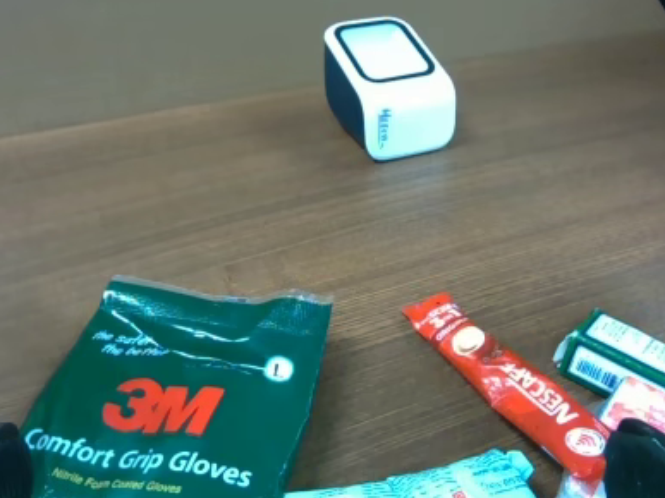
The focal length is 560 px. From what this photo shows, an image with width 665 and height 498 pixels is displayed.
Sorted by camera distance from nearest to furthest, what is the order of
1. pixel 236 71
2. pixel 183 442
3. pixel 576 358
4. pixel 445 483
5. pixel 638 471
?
pixel 638 471 < pixel 445 483 < pixel 183 442 < pixel 576 358 < pixel 236 71

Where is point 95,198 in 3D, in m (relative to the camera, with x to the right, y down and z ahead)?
(-0.193, -0.041, 0.449)

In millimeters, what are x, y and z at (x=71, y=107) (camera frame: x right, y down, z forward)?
(-260, -141, 549)

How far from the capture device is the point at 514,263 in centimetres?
37.7

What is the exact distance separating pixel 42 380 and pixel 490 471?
23.7 cm

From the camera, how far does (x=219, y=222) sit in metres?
0.420

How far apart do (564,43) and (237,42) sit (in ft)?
1.422

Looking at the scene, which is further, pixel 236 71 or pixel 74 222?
pixel 236 71

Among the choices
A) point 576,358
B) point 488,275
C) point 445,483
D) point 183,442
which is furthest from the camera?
point 488,275

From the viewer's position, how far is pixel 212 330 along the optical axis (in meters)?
0.299

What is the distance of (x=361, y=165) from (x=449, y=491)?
0.316 m

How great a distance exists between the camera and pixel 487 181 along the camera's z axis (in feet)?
1.522

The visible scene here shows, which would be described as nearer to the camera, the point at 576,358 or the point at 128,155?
the point at 576,358

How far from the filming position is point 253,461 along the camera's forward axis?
0.770 feet

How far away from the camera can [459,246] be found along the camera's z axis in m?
0.394

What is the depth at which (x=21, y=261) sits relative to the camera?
38.4cm

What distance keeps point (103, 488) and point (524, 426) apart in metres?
0.186

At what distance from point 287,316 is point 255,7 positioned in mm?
388

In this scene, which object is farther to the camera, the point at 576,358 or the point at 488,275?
the point at 488,275

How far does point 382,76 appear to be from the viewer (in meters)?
0.473

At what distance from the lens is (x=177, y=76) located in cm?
57.0

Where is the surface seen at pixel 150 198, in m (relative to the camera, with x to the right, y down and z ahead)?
(-0.147, -0.041, 0.448)

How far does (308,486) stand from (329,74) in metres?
0.383
